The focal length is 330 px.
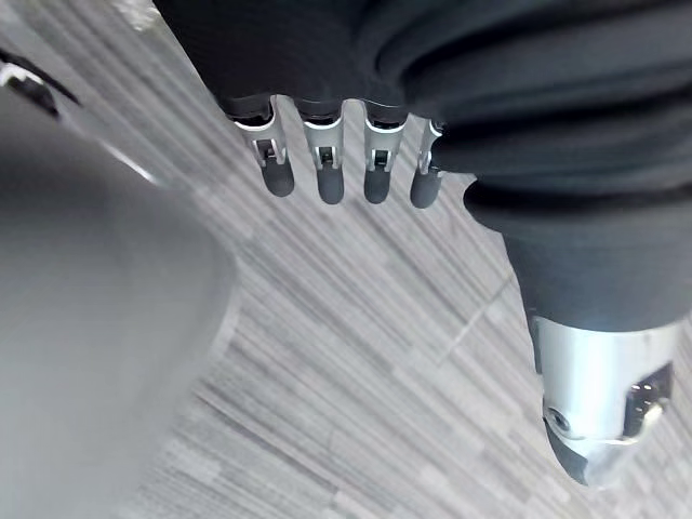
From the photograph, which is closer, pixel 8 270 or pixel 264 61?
pixel 264 61

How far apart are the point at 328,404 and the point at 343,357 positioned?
0.110 meters

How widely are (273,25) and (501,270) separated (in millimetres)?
848

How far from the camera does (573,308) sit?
8.6 centimetres

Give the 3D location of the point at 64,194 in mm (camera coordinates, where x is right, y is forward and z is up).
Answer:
(-110, 124, 29)

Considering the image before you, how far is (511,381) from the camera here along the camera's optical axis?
2.881 ft

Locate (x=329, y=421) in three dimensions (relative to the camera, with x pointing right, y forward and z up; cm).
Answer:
(-5.7, 71.3, -33.0)

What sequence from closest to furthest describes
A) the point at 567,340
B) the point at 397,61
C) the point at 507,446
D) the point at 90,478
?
the point at 397,61, the point at 567,340, the point at 90,478, the point at 507,446

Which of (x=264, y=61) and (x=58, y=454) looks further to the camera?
(x=58, y=454)

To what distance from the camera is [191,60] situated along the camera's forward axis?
0.079 metres

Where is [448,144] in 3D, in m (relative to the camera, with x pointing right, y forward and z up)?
(0.020, 0.070, 0.027)

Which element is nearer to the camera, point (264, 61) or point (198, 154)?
point (264, 61)

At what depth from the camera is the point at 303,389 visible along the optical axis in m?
0.686

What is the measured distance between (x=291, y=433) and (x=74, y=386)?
65.3 centimetres

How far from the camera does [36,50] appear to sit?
456 millimetres

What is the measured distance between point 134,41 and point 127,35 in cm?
1.3

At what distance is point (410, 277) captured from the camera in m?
0.728

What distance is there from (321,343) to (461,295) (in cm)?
35.2

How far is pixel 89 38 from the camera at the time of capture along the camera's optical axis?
477 millimetres

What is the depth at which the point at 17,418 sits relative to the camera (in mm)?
97

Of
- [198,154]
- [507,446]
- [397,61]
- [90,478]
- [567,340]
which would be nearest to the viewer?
[397,61]

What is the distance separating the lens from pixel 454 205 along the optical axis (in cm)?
75.4

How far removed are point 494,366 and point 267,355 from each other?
22.74 inches
